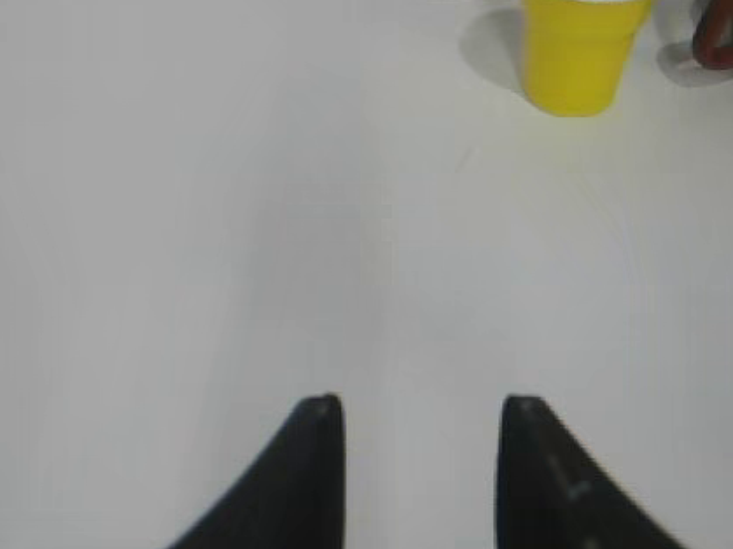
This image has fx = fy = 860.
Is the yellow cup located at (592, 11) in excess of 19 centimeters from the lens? Yes
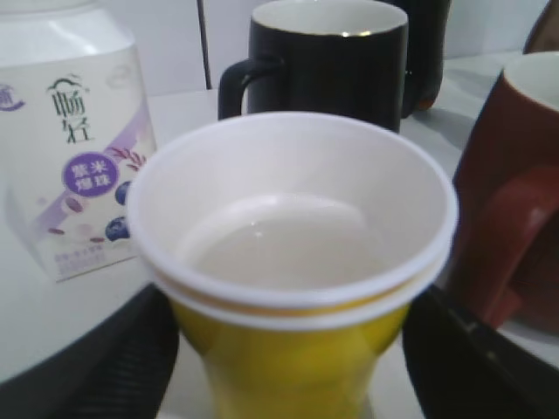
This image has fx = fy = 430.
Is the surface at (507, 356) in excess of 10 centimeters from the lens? No
